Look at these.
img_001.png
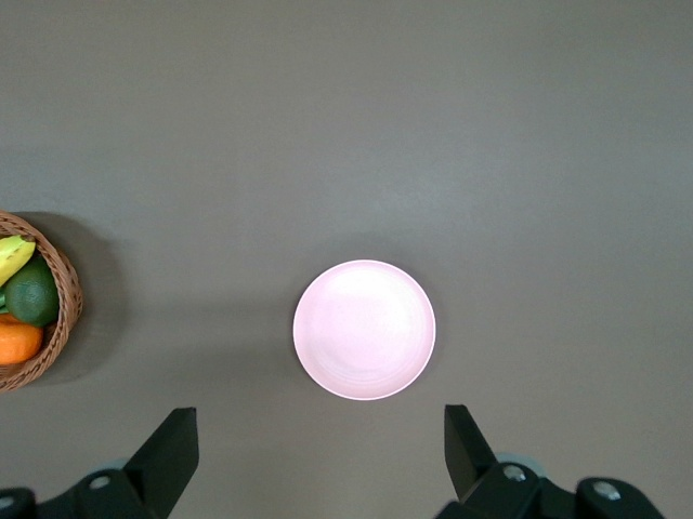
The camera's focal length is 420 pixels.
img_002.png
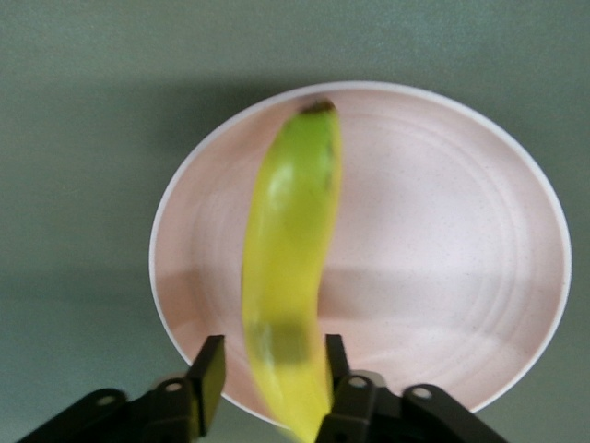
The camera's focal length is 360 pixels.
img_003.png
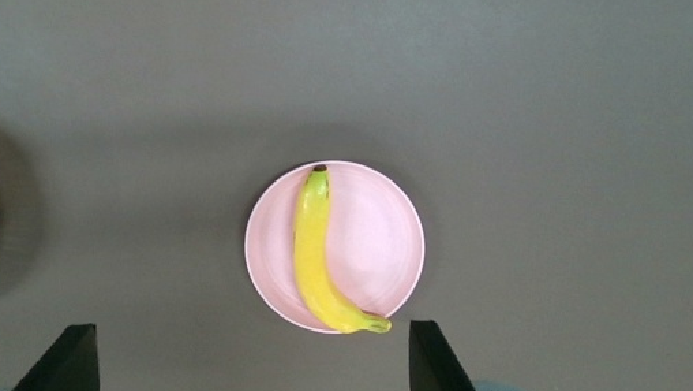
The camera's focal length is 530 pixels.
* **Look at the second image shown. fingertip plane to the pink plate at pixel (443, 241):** 2 cm.
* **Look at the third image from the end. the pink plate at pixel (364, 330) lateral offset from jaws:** 4 cm right.
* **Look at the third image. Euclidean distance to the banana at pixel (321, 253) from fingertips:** 42 cm.
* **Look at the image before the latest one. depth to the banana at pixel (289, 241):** 15 cm.
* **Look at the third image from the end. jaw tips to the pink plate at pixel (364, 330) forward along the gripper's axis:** 43 cm.
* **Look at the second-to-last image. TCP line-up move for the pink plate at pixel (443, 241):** 8 cm right, 5 cm up.
